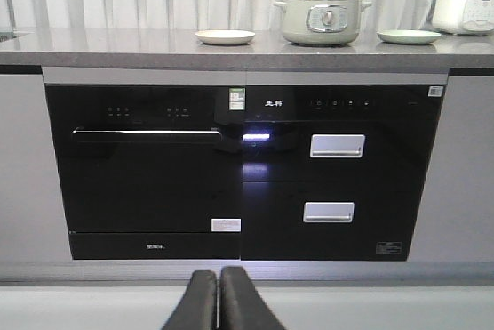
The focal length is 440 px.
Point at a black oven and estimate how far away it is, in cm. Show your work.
Position in the image: (176, 172)
Edge pixels: (59, 172), (426, 172)
Apparent size = 426 - 59 = 367 px
True size ≈ 115.9 cm
Depth = focal length * true size / apparent size = 440 * 115.9 / 367 = 139.0 cm
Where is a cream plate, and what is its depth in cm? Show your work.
Position in the image: (210, 36)
Edge pixels: (197, 37), (252, 37)
Apparent size = 252 - 197 = 55 px
True size ≈ 17.1 cm
Depth = focal length * true size / apparent size = 440 * 17.1 / 55 = 136.8 cm
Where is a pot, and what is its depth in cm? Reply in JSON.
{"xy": [312, 22], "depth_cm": 129.4}
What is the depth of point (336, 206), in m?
1.461
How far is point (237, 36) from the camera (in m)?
1.345
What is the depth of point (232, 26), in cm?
180.7
